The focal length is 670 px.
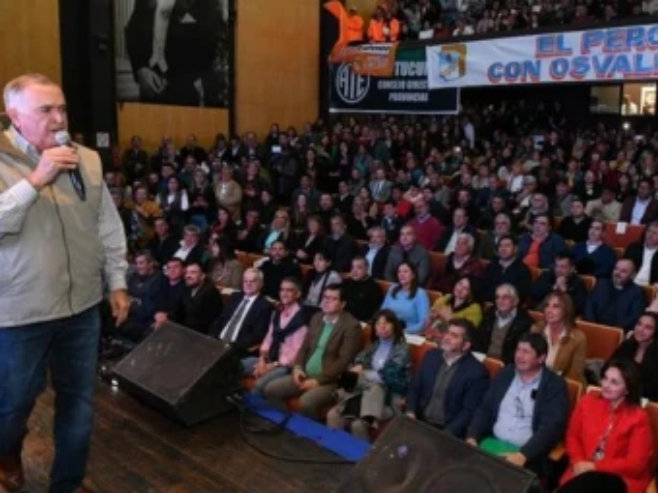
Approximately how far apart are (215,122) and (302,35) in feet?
8.05

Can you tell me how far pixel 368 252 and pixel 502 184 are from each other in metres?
2.03

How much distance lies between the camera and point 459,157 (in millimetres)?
8177

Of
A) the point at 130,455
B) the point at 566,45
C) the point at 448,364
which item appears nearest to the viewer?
the point at 130,455

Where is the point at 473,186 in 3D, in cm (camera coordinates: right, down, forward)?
(154, -64, 701)

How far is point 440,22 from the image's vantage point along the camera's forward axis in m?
10.5

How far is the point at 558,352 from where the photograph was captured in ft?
10.8

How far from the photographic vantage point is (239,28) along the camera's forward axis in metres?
10.5

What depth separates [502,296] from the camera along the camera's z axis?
3568 mm

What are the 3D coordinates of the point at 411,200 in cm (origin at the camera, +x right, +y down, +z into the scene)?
(80, -45, 641)

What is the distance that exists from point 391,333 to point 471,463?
5.38 feet

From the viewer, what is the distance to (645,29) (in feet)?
23.0

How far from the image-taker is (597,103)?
37.2 ft

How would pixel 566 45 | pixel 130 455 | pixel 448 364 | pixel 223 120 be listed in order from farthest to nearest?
pixel 223 120, pixel 566 45, pixel 448 364, pixel 130 455

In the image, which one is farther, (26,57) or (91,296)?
(26,57)

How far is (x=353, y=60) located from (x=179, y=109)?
2.94 meters

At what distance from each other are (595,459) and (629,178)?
15.0 feet

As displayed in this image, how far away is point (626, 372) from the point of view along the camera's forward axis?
2.50m

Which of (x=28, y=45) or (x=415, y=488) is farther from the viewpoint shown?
(x=28, y=45)

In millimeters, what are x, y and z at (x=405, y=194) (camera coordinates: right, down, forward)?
(782, -534, 6705)

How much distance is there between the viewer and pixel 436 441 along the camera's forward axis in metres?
2.00

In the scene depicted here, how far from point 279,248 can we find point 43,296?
332 centimetres

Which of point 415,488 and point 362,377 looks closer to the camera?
point 415,488
